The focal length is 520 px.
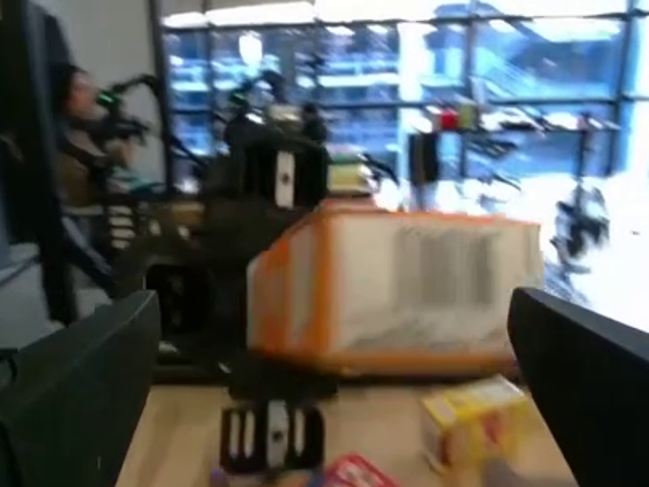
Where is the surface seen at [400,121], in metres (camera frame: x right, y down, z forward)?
(0.578, -0.935, 4.009)

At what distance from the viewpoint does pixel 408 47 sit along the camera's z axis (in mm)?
3870

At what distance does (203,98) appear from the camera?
3.601m

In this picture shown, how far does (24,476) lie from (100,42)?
3.333 m

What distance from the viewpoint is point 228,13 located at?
378.2 cm

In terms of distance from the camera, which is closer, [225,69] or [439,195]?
[225,69]

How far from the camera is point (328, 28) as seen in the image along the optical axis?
3805 millimetres

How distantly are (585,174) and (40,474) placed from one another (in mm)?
4588

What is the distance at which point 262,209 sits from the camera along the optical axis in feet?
0.910

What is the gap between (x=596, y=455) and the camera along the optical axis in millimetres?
86

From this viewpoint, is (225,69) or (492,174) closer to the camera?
(225,69)

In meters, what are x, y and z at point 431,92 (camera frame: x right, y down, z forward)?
(0.803, -1.145, 3.971)

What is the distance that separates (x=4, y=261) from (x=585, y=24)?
14.445 ft

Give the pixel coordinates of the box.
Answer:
(405, 288)

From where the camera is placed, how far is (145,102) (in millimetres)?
2033

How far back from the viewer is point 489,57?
3895mm

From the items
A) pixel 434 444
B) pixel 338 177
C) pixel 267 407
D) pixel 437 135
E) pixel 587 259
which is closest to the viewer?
pixel 267 407

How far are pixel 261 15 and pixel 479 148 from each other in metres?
1.942
